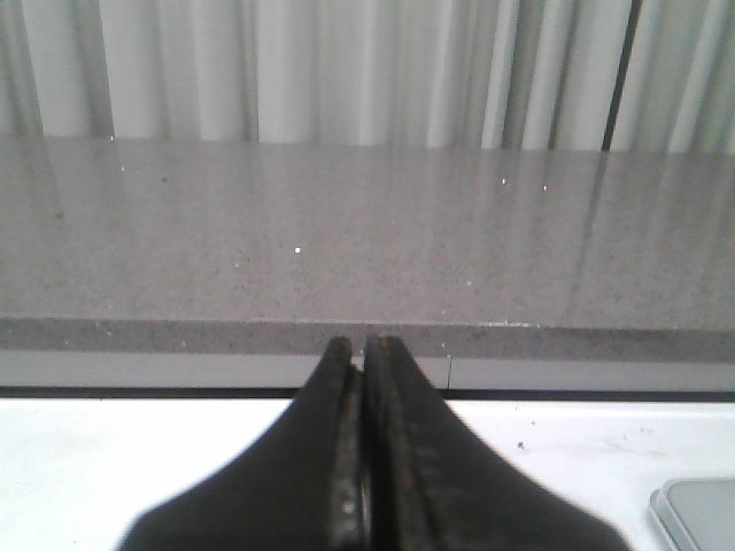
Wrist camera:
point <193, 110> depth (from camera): 1.109 m
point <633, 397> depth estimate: 0.584 m
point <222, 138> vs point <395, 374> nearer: Point <395, 374>
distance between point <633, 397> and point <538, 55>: 0.704 m
